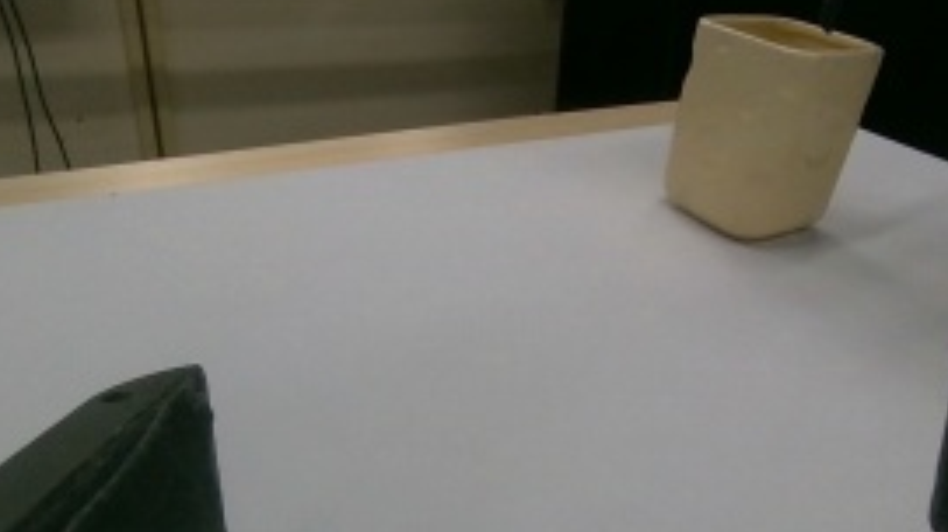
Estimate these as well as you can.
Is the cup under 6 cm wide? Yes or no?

no

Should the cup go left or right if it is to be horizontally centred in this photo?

left

